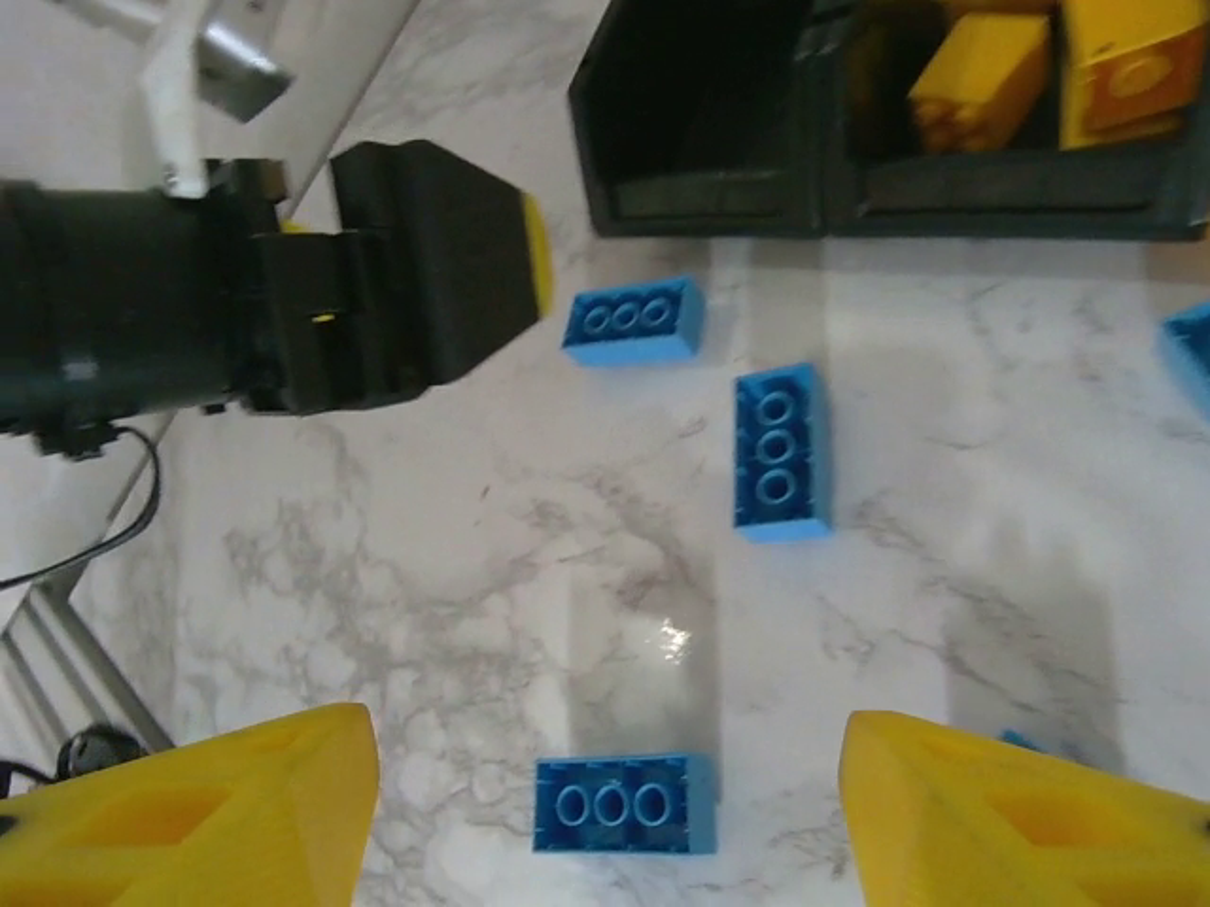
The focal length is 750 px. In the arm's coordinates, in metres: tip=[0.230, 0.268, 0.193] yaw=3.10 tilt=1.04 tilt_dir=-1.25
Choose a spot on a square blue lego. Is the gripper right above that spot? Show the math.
Square blue lego: at (624, 804)
Spot straight below the gripper: (916, 818)
Gap right in the image ≈ -0.089 m
Gap up in the image ≈ 0.005 m
Image right, in the arm's axes = (cos(yaw), sin(yaw)) = (cos(3.10), sin(3.10)) = (-0.999, 0.042)
Image up, in the arm's axes = (-sin(yaw), cos(yaw)) = (-0.042, -0.999)
Move = gap right × image right + gap up × image up = -0.089 × (-0.999, 0.042) + 0.005 × (-0.042, -0.999) = (0.089, -0.009) m
Target = tip + move = (0.230, 0.268) + (0.089, -0.009) = (0.319, 0.259) m
Length of the move = √(0.089² + (-0.009)²) = 0.089 m
Lined up (within 0.02 m)? 0.089 ≥ 0.02, so no
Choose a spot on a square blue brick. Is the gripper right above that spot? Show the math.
Square blue brick: at (639, 322)
Spot straight below the gripper: (916, 818)
Gap right in the image ≈ -0.077 m
Gap up in the image ≈ 0.206 m
Image right, in the arm's axes = (cos(yaw), sin(yaw)) = (cos(3.10), sin(3.10)) = (-0.999, 0.042)
Image up, in the arm's axes = (-sin(yaw), cos(yaw)) = (-0.042, -0.999)
Move = gap right × image right + gap up × image up = -0.077 × (-0.999, 0.042) + 0.206 × (-0.042, -0.999) = (0.068, -0.209) m
Target = tip + move = (0.230, 0.268) + (0.068, -0.209) = (0.298, 0.059) m
Length of the move = √(0.068² + (-0.209)²) = 0.220 m
Lined up (within 0.02 m)? 0.220 ≥ 0.02, so no
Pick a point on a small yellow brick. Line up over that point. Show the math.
Small yellow brick: at (980, 85)
Spot straight below the gripper: (916, 818)
Gap right in the image ≈ 0.078 m
Gap up in the image ≈ 0.239 m
Image right, in the arm's axes = (cos(yaw), sin(yaw)) = (cos(3.10), sin(3.10)) = (-0.999, 0.042)
Image up, in the arm's axes = (-sin(yaw), cos(yaw)) = (-0.042, -0.999)
Move = gap right × image right + gap up × image up = 0.078 × (-0.999, 0.042) + 0.239 × (-0.042, -0.999) = (-0.088, -0.235) m
Target = tip + move = (0.230, 0.268) + (-0.088, -0.235) = (0.142, 0.033) m
Length of the move = √((-0.088)² + (-0.235)²) = 0.251 m
Lined up before moving (within 0.02 m)? 0.251 ≥ 0.02, so no
